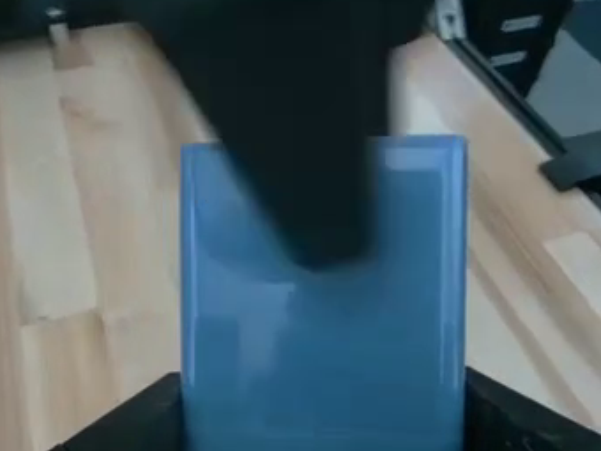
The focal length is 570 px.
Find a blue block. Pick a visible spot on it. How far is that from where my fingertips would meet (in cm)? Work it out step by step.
Where the fingertips would meet: at (321, 397), depth ≈ 11.0 cm
Blue block: at (326, 352), depth ≈ 8.9 cm
Ahead = object depth - fingertip depth = 8.9 - 11.0 = -2.1 cm
Right of the fingertips ≈ -0.1 cm
Down from the fingertips ≈ -1.1 cm
Total distance = √(ahead² + right² + down²) = √((-2.1)² + (-0.1)² + (-1.1)²) = 2.4 cm
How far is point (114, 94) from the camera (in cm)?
43.1
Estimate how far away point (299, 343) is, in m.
0.09
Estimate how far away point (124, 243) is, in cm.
34.7
